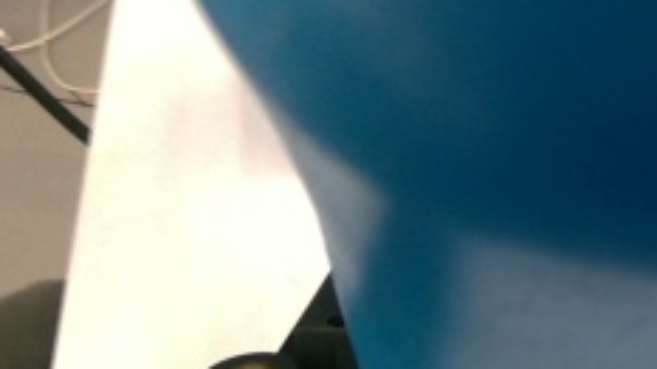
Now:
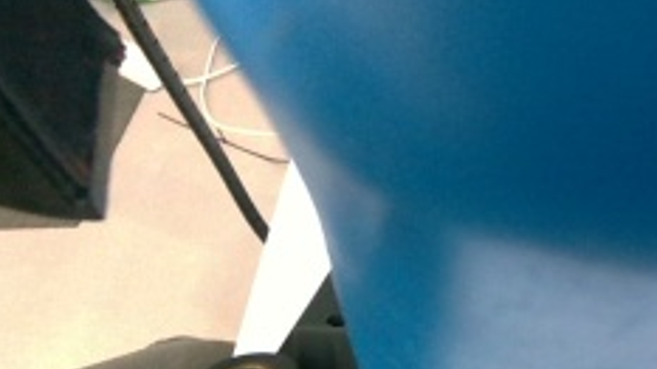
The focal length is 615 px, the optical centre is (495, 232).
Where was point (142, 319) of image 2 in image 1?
hidden
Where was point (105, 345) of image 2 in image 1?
hidden
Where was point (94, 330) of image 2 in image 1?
out of view
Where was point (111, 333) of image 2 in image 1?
hidden
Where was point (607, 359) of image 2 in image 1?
moved
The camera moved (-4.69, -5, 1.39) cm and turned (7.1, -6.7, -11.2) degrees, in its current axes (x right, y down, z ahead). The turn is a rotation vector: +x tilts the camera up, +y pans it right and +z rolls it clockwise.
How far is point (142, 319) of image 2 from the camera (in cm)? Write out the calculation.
Match in image 1: hidden, so can't triangulate
Estimated depth ≈ 111.4 cm
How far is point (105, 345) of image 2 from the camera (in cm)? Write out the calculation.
Match in image 1: hidden, so can't triangulate
Estimated depth ≈ 107.8 cm
